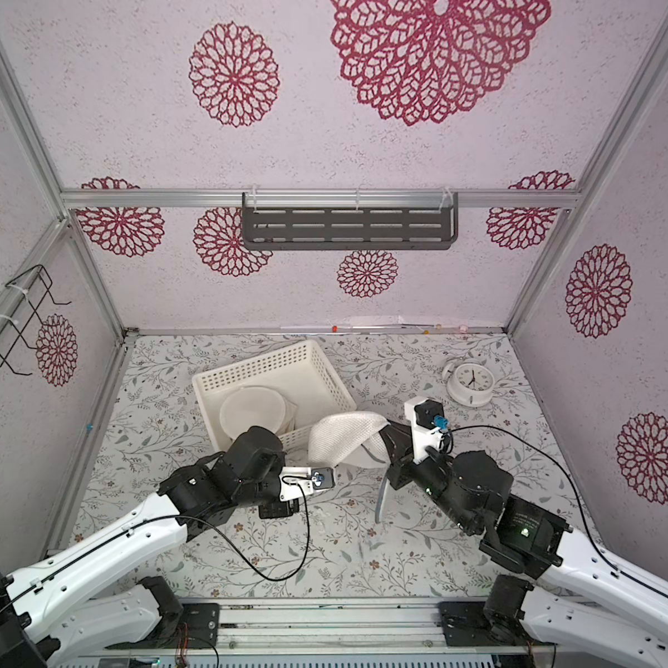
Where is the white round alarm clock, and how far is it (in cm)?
(470, 384), 105.6 cm
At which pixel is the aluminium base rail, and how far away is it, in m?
(396, 622), 0.773 m
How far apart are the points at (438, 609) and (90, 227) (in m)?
1.138
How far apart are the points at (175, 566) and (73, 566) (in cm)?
42.5
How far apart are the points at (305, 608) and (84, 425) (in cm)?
71.5
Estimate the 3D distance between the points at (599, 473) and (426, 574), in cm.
47.9
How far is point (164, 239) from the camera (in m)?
1.052
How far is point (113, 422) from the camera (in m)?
1.041
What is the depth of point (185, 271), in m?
1.126
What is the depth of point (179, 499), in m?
0.518
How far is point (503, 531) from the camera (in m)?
0.522
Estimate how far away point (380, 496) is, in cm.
69.4
